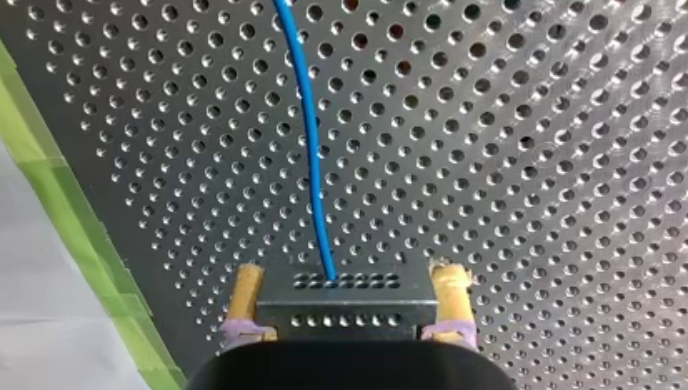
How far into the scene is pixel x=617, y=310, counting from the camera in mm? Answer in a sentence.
As far as I can tell, pixel x=617, y=310 is 352 mm from the camera.
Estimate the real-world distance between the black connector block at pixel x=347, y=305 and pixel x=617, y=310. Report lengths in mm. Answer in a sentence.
Taking depth into account, the black connector block at pixel x=347, y=305 and pixel x=617, y=310 are 308 mm apart.
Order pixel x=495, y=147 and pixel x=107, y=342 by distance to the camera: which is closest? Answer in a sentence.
Of pixel x=495, y=147 and pixel x=107, y=342, the camera is closer to pixel x=495, y=147.
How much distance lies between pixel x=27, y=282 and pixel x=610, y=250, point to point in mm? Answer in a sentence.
A straight line from pixel x=27, y=282 to pixel x=610, y=250 would be 460 mm long.
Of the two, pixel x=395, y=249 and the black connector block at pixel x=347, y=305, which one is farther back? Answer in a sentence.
Checking pixel x=395, y=249 against the black connector block at pixel x=347, y=305, the farther from the camera turns out to be pixel x=395, y=249.
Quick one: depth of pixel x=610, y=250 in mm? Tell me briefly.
Looking through the camera, pixel x=610, y=250 is about 327 mm away.
